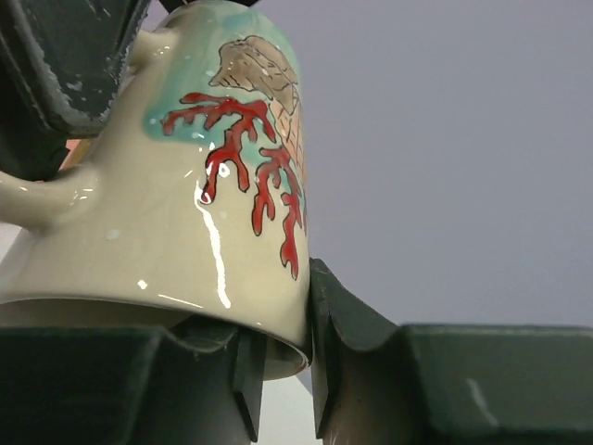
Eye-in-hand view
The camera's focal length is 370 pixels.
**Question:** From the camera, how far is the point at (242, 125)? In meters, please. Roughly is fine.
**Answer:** approximately 0.11 m

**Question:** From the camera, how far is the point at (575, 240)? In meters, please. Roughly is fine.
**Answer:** approximately 0.54 m

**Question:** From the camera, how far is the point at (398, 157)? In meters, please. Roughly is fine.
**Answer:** approximately 0.58 m

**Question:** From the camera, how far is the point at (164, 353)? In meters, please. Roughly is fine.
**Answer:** approximately 0.04 m

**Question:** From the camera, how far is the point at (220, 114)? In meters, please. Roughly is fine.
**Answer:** approximately 0.11 m

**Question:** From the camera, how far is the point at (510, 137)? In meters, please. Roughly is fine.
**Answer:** approximately 0.53 m

